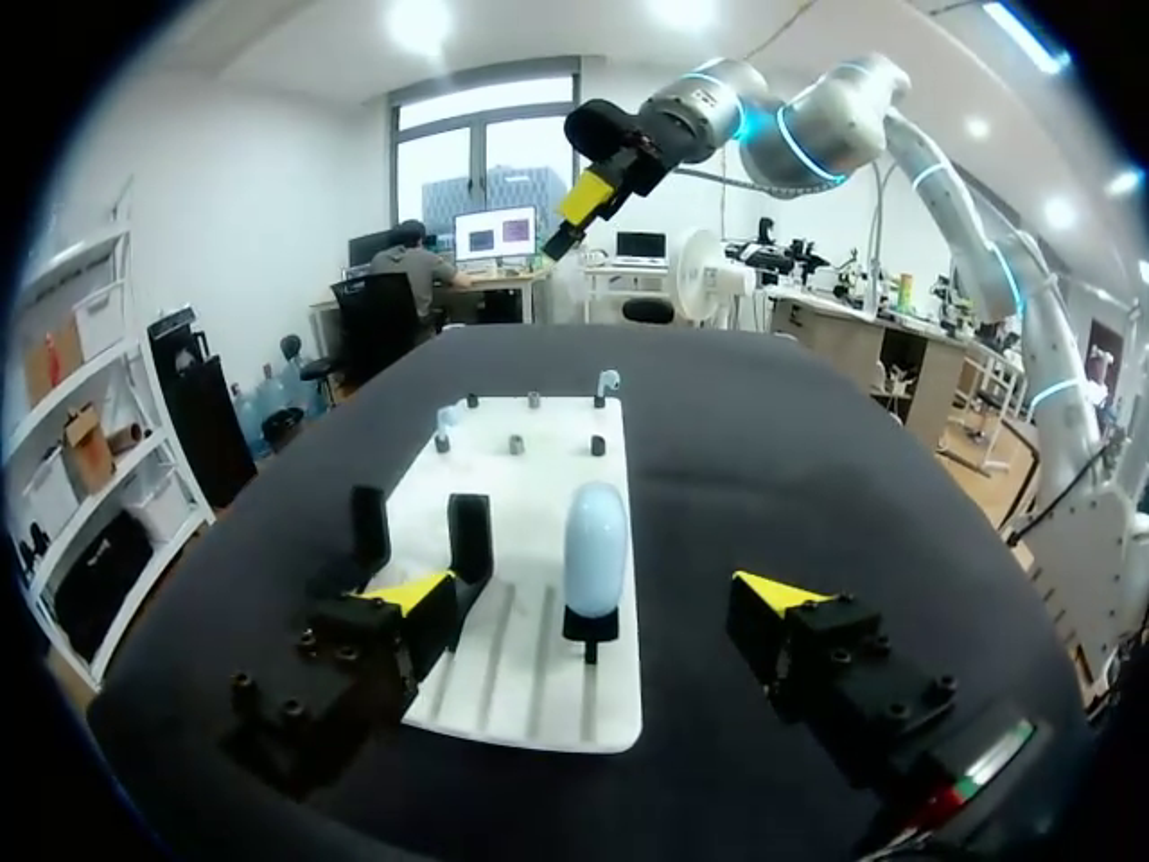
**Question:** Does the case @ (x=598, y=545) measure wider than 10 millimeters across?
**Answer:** Yes

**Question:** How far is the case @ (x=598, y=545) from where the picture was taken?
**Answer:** ~12.6 centimeters

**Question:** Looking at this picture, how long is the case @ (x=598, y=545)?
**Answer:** ~5.0 centimeters

